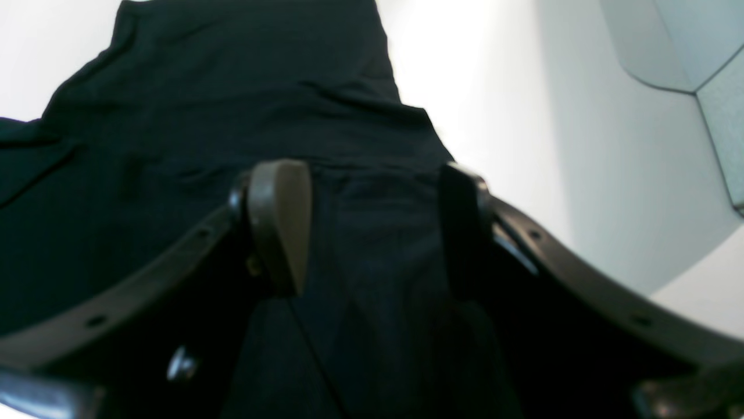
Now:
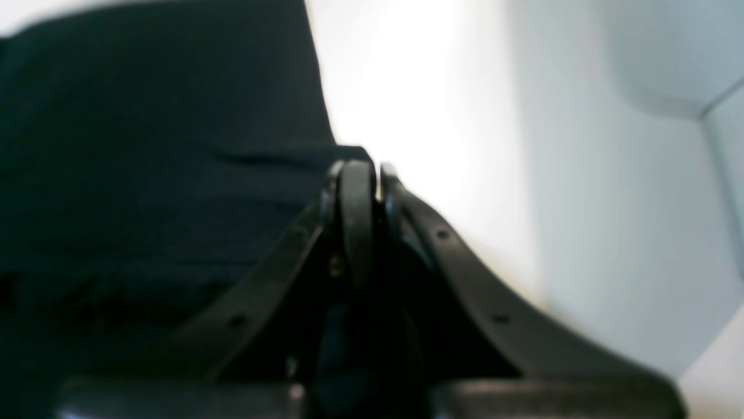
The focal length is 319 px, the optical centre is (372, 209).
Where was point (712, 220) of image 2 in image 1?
[698, 173]
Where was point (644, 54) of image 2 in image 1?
[647, 46]
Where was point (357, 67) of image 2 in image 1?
[420, 49]
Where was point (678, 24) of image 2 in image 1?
[675, 22]
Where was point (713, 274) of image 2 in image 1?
[697, 212]
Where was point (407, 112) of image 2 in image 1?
[458, 83]
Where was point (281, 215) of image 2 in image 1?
[369, 149]
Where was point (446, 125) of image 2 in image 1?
[488, 94]
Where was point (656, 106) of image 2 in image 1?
[656, 85]
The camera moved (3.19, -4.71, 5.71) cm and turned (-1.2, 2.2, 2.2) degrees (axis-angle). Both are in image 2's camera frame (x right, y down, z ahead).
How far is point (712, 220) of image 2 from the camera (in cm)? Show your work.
In image 1: (698, 173)
Lens distortion: small
With the camera's turn undone = (698, 173) rotated by (1.2, -2.2, -2.2) degrees = (673, 156)
Disparity in y = 156 - 220 = -64 px
Pixels from centre = 156 - 209 = -53 px
Depth = (focal length · move down - pixels from centre · move ahead) / disparity = (319 · (-4.71) - (-53) · 5.71) / (-64) = (-1502.49 - (-302.63)) / (-64) = -1199.86 / (-64) = 18.7 cm
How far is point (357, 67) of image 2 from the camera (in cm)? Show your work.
In image 1: (420, 49)
Lens distortion: small
With the camera's turn undone = (420, 49) rotated by (1.2, -2.2, -2.2) degrees = (402, 40)
Disparity in x = 402 - 357 = 45 px
Pixels from centre = 402 - 372 = 30 px
Depth = (focal length · move right - pixels from centre · move ahead) / disparity = (319 · 3.19 - 30 · 5.71) / 45 = (1017.61 - 171.3) / 45 = 846.31 / 45 = 18.8 cm
